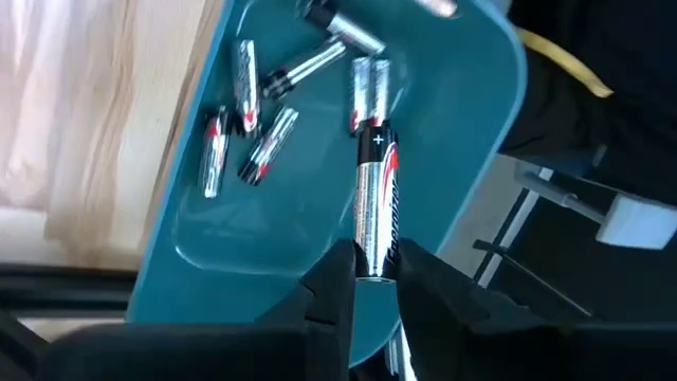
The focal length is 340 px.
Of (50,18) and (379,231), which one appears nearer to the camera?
(379,231)

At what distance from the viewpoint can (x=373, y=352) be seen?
20.4cm

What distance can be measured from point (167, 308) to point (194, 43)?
13.2cm

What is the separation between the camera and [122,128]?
0.571 feet

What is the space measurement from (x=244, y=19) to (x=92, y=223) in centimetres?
13.9

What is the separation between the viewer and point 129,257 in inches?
8.14

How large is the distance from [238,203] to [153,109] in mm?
73

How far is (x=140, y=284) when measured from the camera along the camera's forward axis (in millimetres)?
149

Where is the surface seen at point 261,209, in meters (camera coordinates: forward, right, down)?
(0.229, -0.053, 0.010)

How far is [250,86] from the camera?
183mm

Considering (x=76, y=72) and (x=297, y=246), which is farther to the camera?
(x=297, y=246)

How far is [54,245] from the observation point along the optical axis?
185 mm

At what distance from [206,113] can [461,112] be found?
0.140 metres

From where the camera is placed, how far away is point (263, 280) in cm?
24.0

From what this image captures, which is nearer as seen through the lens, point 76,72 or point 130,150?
point 76,72

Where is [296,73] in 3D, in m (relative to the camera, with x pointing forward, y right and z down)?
(0.191, -0.025, -0.067)

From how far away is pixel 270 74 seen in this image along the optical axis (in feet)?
0.623

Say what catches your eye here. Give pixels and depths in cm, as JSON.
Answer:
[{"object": "loose cells", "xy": [245, 116], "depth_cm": 18.8}]
